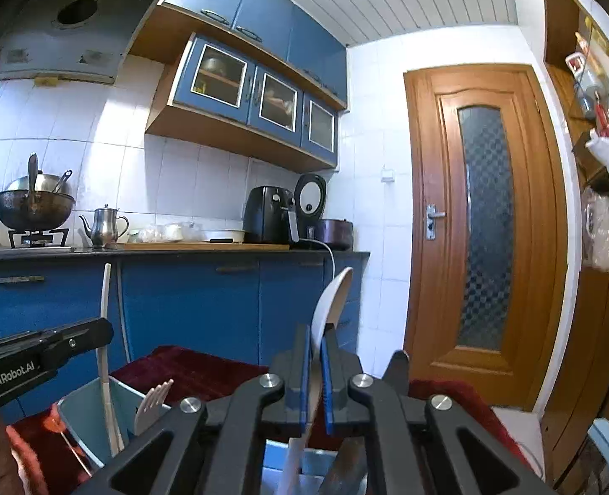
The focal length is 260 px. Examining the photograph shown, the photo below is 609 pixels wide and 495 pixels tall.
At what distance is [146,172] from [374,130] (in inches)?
51.45

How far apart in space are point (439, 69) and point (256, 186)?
137.3 cm

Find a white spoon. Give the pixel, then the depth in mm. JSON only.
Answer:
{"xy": [331, 302], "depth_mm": 127}

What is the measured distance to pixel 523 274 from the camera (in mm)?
905

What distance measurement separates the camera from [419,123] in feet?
4.088

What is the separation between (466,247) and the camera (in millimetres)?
1100

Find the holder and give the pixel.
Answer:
(84,415)

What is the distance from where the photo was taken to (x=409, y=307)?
1273 mm

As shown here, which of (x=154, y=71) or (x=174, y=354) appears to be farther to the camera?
(x=154, y=71)

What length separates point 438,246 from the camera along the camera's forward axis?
1193mm

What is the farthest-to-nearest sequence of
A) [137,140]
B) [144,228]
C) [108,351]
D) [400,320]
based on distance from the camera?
[400,320]
[137,140]
[144,228]
[108,351]

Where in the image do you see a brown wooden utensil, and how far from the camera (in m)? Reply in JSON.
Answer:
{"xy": [339, 474], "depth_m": 0.088}

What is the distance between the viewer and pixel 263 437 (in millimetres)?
60

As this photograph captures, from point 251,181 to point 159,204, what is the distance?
0.587 meters

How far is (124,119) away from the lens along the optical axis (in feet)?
2.826

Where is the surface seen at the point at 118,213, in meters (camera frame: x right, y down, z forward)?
(-0.808, -0.161, 0.897)

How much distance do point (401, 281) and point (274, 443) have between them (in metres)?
1.351

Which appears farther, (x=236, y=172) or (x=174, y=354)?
(x=236, y=172)

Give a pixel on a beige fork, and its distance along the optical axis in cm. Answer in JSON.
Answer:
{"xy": [155, 407], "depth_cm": 11.4}

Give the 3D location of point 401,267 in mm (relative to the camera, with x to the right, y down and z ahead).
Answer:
(534, 103, 1344)

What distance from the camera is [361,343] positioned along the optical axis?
147.5 centimetres
